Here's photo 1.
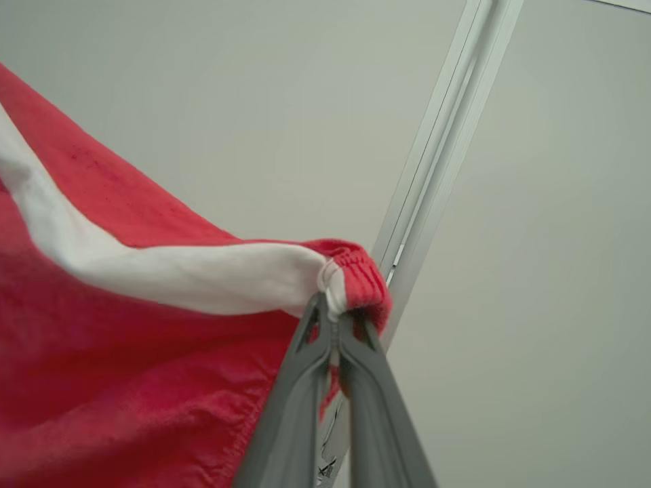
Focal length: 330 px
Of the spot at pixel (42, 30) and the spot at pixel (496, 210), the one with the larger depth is the spot at pixel (42, 30).
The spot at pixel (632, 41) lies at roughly 36 cm from the camera.
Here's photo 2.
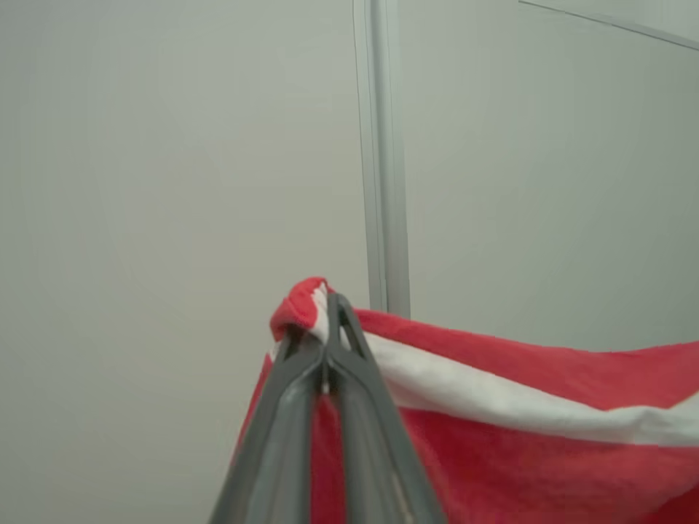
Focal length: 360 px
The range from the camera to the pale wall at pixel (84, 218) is 35 cm.
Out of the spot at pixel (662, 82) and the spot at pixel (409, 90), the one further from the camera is the spot at pixel (662, 82).
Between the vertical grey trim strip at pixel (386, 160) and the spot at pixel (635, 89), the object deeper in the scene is the spot at pixel (635, 89).
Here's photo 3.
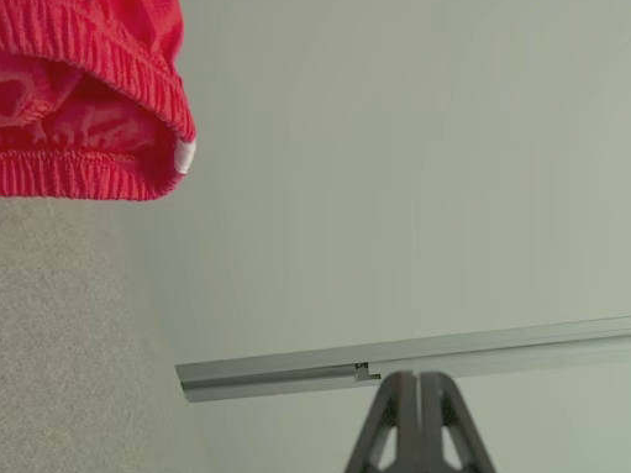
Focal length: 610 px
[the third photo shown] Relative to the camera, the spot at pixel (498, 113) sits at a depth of 60 cm.
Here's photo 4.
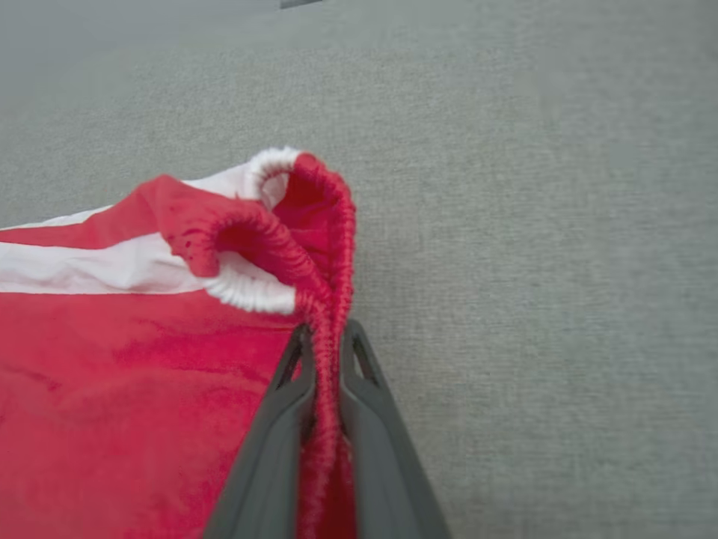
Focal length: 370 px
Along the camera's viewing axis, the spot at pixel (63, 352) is 15 cm out.
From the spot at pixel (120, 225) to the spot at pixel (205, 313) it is 6 cm.
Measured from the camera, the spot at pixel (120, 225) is 15 cm away.
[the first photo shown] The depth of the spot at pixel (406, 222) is 43 cm.
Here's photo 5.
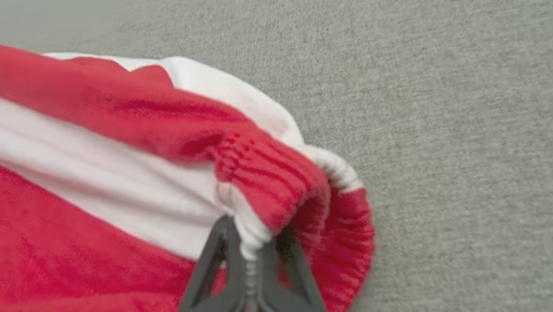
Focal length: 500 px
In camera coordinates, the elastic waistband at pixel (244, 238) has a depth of 9 cm.
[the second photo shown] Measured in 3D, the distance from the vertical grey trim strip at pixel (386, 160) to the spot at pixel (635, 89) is 50 cm.
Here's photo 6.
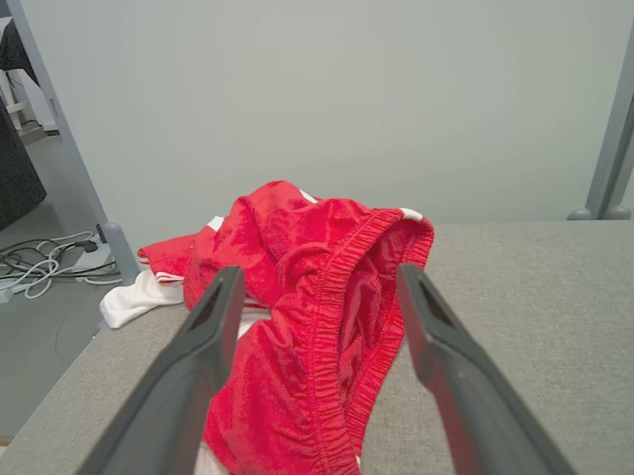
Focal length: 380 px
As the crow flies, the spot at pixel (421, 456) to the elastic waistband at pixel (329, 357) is 8 cm.
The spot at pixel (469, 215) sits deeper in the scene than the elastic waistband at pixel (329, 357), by 48 cm.
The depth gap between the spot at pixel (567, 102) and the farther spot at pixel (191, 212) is 21 cm.
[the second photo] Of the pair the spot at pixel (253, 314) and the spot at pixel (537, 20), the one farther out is the spot at pixel (537, 20).
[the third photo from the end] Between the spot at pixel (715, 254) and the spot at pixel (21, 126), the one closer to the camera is the spot at pixel (715, 254).
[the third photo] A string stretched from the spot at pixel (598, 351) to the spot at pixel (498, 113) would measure 30 cm.
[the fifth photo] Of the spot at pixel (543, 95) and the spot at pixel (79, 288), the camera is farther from the spot at pixel (543, 95).
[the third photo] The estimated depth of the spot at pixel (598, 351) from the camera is 67 cm.
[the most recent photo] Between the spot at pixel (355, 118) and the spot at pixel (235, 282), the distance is 58 cm.
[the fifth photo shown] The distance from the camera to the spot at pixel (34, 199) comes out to 14 cm.
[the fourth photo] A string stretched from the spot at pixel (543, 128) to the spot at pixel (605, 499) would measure 16 cm.
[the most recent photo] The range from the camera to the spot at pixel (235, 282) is 10 cm.
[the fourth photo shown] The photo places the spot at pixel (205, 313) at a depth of 14 cm.
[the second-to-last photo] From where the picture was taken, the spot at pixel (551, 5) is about 18 cm away.
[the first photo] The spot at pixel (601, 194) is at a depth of 38 cm.
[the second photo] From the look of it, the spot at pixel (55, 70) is 32 cm from the camera.
